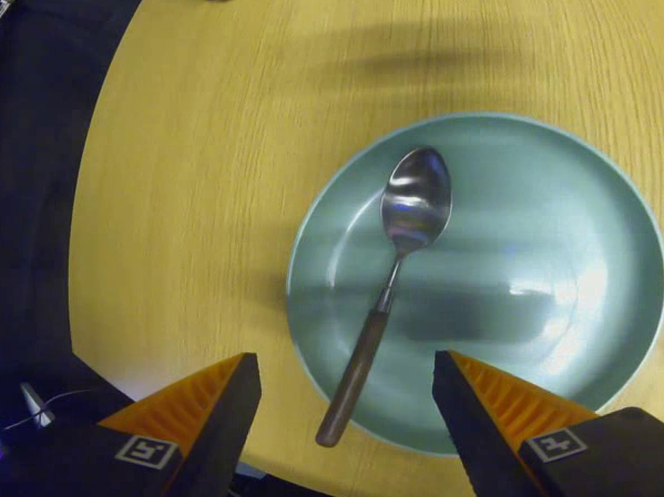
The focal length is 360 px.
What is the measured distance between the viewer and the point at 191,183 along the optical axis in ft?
0.957

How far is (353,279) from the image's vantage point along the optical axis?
213 mm

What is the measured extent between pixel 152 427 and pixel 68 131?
0.859 m

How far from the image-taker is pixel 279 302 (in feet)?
0.817

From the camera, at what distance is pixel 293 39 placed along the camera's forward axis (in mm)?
252

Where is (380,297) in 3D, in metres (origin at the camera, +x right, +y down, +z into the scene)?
(0.028, 0.032, 0.205)

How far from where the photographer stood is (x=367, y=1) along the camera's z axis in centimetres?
22.4

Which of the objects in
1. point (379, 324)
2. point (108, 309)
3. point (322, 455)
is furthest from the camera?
point (108, 309)

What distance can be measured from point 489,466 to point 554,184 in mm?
159

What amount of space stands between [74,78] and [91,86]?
56 millimetres

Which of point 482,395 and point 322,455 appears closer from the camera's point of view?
point 482,395

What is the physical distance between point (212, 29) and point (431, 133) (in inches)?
11.37

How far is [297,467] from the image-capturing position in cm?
24.4

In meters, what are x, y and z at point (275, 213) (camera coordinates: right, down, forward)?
(-0.040, -0.028, 0.252)

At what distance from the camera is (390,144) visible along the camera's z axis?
18.7cm

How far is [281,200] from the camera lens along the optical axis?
25.0 centimetres

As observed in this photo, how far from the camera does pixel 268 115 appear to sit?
0.258 metres

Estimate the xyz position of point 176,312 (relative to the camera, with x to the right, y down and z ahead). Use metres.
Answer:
(-0.138, 0.067, 0.299)

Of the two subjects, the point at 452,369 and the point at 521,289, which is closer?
the point at 452,369

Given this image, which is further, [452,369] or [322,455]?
[322,455]

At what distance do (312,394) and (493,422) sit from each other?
17.2 cm

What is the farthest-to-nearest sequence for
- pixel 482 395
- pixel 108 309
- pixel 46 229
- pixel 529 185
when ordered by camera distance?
pixel 46 229 → pixel 108 309 → pixel 529 185 → pixel 482 395

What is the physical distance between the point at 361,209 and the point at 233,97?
0.171 metres
